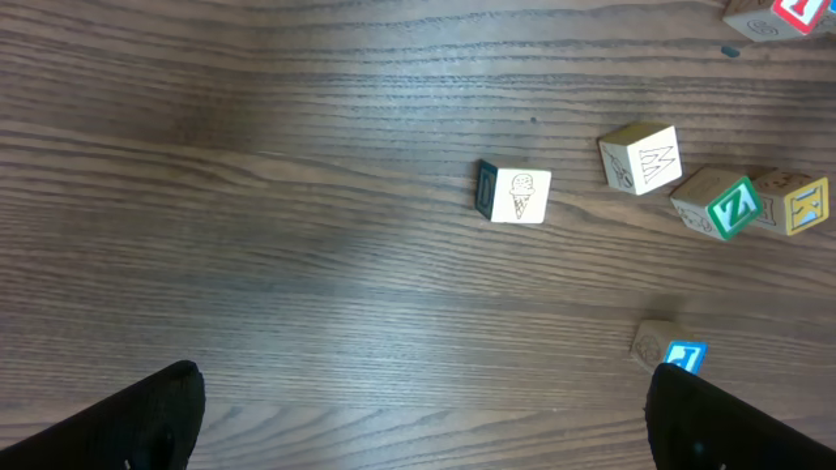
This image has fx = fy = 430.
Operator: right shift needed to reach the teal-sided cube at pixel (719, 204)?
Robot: yes
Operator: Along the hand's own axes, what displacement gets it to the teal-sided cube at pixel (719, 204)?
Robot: right by 7.0 inches / down by 0.8 inches / forward by 6.3 inches
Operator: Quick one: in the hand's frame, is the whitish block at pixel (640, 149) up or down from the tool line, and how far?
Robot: up by 0.5 inches
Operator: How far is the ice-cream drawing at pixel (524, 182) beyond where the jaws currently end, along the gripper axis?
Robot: 5.6 inches
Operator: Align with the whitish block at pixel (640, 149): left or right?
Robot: right
